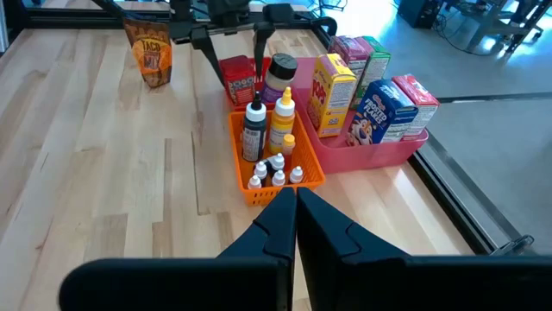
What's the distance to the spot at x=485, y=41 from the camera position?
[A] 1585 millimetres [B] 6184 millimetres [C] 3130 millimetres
[C]
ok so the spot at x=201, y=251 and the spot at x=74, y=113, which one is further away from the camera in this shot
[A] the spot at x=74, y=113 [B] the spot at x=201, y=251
[A]
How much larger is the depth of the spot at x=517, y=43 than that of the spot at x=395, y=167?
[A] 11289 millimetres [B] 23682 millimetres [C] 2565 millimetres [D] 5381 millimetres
[C]
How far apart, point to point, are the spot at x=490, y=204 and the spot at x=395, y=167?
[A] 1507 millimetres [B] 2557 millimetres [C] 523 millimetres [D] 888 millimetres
[A]
